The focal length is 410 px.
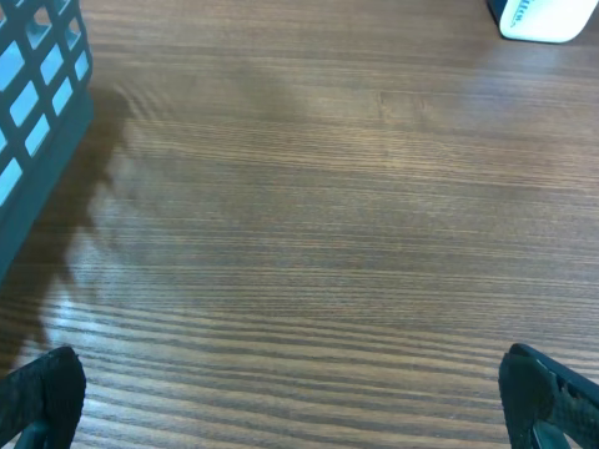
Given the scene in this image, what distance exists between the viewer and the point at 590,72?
406 mm

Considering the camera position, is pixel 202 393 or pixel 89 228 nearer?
pixel 202 393

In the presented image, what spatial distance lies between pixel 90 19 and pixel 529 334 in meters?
0.469

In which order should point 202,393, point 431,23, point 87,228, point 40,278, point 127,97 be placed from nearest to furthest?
point 202,393
point 40,278
point 87,228
point 127,97
point 431,23

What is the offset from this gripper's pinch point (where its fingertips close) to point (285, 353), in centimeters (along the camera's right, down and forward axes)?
(-0.6, 3.7, 12.7)

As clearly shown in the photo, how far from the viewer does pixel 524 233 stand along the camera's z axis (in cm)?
28.2

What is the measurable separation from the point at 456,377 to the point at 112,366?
18.5 cm

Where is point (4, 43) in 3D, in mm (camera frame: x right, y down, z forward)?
(-138, -85, 186)

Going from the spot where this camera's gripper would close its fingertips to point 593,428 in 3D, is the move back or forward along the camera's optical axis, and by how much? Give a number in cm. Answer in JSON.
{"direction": "back", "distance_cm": 2.9}

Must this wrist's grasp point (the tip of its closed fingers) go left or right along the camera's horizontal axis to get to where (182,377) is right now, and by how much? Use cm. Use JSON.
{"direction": "left", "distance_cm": 5.9}

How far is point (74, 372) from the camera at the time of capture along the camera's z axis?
8.9 cm

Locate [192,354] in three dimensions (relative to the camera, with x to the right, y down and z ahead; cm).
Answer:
(-5.8, 7.1, 21.8)

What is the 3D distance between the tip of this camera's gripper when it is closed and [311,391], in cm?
12.9

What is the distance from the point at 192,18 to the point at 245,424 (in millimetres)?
389

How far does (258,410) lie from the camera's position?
20.4cm

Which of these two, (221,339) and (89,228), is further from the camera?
(89,228)

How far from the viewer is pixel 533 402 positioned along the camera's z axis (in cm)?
8.1

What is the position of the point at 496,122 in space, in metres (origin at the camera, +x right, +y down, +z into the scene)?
(0.170, -0.088, 0.350)

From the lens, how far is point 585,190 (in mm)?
311

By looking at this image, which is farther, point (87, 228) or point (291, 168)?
point (291, 168)

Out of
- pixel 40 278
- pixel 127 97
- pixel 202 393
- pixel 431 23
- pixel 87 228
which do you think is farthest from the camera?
pixel 431 23

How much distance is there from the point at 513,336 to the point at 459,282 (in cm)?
4.2

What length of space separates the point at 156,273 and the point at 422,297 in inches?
6.40

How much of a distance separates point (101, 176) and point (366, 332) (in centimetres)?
20.9

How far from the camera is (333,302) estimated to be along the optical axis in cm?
24.2

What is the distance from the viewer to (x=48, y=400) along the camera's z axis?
7.9cm

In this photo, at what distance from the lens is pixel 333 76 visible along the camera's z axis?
1.224ft
